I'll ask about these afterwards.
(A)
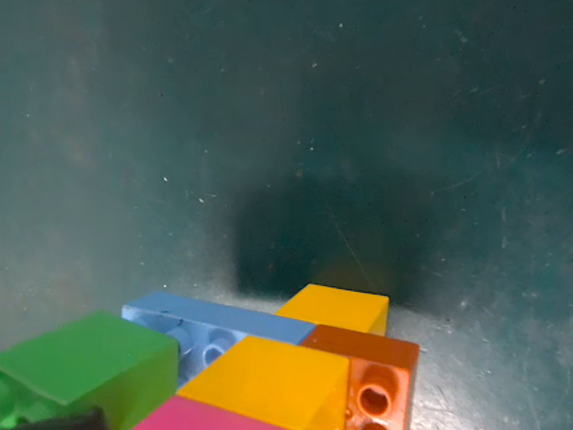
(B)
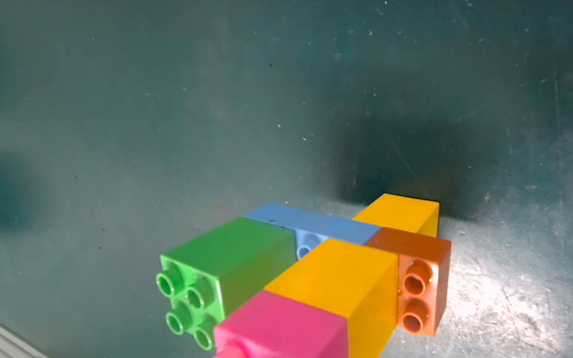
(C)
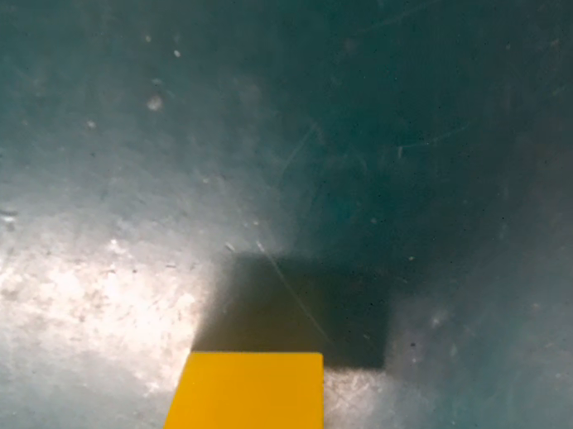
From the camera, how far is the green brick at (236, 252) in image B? 134 millimetres
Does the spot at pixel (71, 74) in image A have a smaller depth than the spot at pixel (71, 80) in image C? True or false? false
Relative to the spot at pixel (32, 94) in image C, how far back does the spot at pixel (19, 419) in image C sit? 25 millimetres
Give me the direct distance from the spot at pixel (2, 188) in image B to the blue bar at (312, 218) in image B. 432 millimetres
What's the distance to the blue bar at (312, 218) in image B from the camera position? 153 millimetres
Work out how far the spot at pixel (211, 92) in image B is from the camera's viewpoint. 253 millimetres
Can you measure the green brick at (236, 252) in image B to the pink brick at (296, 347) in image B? 56 millimetres
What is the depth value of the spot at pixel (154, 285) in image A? 217 millimetres
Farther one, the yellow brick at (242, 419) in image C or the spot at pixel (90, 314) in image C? the spot at pixel (90, 314) in image C
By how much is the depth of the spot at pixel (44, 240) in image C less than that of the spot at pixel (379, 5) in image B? 51 millimetres
